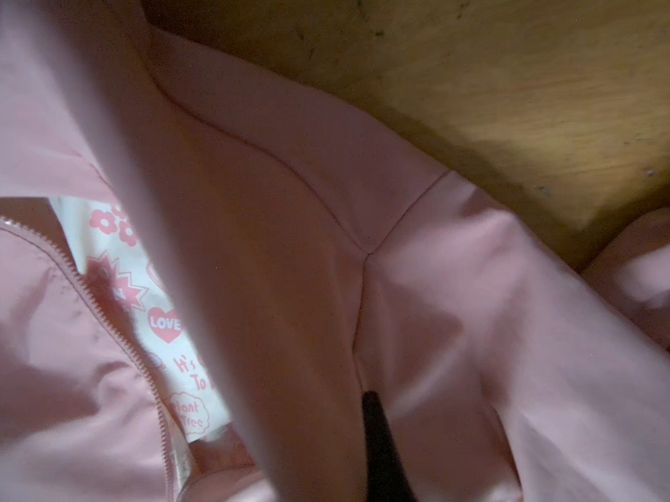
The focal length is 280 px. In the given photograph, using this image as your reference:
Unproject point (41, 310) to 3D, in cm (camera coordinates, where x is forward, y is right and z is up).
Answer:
(19.7, -18.7, -3.5)

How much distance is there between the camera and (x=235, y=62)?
13.8 centimetres

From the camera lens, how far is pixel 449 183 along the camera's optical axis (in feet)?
0.443

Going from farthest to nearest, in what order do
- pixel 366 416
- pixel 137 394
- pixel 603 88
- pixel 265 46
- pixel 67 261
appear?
pixel 137 394 > pixel 67 261 > pixel 265 46 > pixel 603 88 > pixel 366 416

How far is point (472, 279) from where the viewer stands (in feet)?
0.460

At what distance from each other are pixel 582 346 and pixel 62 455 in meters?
0.336

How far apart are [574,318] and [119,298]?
0.259 m

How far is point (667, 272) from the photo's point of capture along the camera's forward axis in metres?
0.118

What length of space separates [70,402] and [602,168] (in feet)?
1.153

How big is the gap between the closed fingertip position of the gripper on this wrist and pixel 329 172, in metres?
0.098

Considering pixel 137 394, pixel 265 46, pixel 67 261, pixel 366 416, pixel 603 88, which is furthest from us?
pixel 137 394

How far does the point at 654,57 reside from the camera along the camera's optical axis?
0.107 meters

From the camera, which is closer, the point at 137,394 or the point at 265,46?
the point at 265,46

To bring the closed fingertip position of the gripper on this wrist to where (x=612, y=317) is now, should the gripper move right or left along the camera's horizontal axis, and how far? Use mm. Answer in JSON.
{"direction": "right", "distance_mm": 121}

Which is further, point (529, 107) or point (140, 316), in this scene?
point (140, 316)

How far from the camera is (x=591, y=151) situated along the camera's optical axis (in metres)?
0.123

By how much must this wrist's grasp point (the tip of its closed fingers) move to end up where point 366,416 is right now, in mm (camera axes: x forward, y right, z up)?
(-16, 2, 6)

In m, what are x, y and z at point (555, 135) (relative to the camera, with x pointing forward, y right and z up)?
(0.125, 0.105, 0.052)

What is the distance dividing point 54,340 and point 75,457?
84mm

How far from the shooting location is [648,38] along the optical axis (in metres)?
0.106

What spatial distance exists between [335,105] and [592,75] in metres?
0.115

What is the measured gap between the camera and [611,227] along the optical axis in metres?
0.129

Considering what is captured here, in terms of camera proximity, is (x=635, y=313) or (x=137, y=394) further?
(x=137, y=394)

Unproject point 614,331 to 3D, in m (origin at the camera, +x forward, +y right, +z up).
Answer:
(0.119, 0.129, -0.035)

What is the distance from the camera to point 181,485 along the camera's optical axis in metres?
0.224

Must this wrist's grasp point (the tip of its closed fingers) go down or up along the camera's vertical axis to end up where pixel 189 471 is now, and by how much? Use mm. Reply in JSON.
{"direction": "down", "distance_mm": 109}

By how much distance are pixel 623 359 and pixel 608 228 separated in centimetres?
5.9
